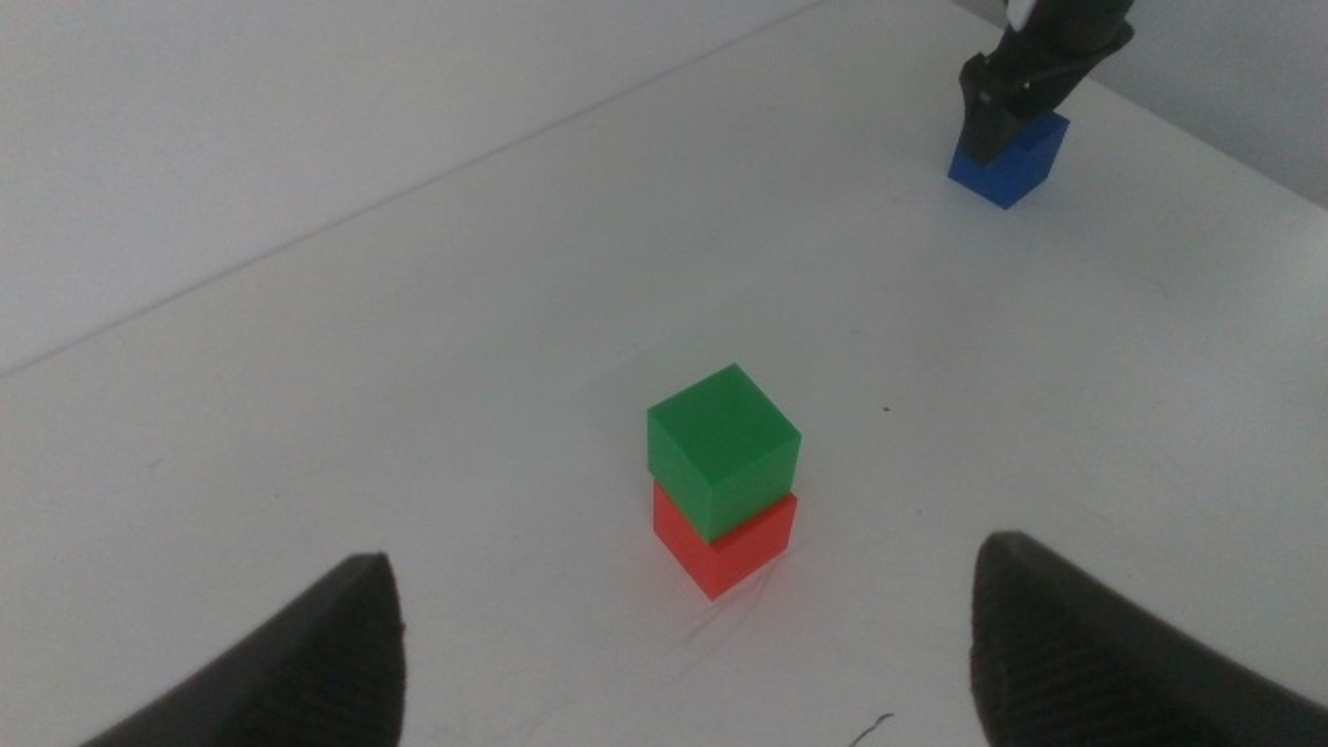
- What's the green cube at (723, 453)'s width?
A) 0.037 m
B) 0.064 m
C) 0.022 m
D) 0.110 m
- B) 0.064 m
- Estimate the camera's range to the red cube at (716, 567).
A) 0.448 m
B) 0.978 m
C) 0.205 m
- A) 0.448 m
